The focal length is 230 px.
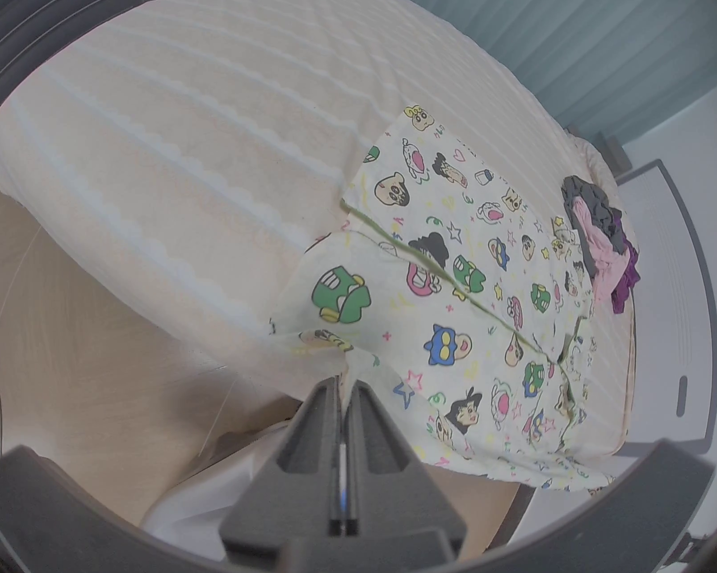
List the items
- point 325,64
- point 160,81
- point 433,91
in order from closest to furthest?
point 160,81 → point 325,64 → point 433,91

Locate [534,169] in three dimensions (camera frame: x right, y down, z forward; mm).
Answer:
(431, -268, 439)

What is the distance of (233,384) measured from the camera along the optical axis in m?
0.514

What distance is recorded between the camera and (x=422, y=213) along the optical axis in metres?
0.245

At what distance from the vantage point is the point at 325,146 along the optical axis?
218 mm

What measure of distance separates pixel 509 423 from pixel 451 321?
0.567 ft

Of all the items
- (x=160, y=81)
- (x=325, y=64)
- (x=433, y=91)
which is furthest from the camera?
(x=433, y=91)

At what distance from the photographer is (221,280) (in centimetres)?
15.9

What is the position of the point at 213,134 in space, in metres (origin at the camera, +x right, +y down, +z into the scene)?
(-0.140, -0.146, 0.170)

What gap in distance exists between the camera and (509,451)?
22.5 cm

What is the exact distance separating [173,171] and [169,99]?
4.36 inches

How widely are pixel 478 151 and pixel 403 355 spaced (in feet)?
1.204

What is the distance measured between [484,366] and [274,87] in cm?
40.6

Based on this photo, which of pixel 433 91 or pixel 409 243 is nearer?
pixel 409 243

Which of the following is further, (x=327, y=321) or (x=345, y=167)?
(x=345, y=167)

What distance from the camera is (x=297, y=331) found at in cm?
17.4

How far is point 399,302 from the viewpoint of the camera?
0.199m

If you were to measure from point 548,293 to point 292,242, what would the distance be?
399mm

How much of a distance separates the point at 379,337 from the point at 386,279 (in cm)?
4.9

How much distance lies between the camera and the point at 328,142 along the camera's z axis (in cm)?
22.0

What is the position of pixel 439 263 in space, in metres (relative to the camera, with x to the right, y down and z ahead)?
(0.081, -0.022, 0.227)

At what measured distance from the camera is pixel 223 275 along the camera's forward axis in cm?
16.0

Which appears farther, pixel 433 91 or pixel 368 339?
pixel 433 91
